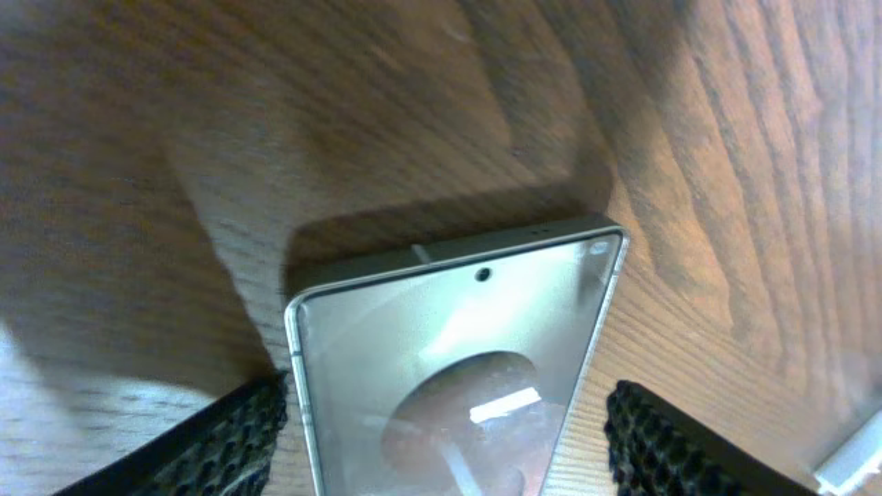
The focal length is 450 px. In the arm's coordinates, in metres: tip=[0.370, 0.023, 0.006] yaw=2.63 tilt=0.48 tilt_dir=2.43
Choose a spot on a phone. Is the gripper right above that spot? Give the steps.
Phone: pixel (423, 418)
Spot straight below the gripper: (423, 377)
Error right in the picture ~ 0.000 m
Error up in the picture ~ -0.015 m
Picture right, in the arm's axes = (cos(yaw), sin(yaw)) = (cos(2.63), sin(2.63)) = (-0.872, 0.490)
Picture up, in the arm's axes = (-sin(yaw), cos(yaw)) = (-0.490, -0.872)
Move = error right * picture right + error up * picture up = 0.000 * (-0.872, 0.490) + (-0.015) * (-0.490, -0.872) = (0.007, 0.013) m
Target = tip + move = (0.370, 0.023) + (0.007, 0.013) = (0.377, 0.036) m
Distance to move = sqrt(0.007**2 + 0.013**2) = 0.015 m
Lined up (within 0.02 m)? 0.015 < 0.02, so yes
